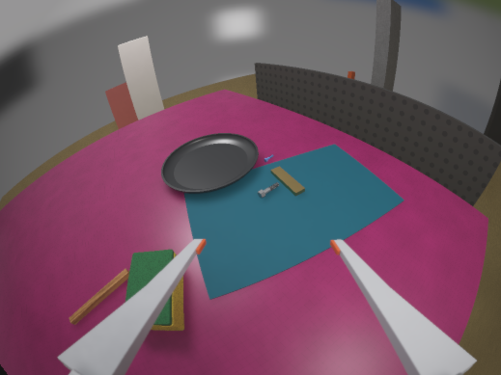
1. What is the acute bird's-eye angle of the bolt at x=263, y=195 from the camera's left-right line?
36°.
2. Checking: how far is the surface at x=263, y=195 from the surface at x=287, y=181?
54 mm.
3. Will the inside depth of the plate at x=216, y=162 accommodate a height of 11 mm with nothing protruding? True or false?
True.
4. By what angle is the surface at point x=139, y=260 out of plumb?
90°.
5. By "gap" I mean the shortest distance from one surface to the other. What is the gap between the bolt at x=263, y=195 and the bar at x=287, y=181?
10 mm.
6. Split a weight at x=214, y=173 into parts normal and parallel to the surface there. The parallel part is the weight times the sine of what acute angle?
0°.
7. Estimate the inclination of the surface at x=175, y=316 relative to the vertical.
1°.
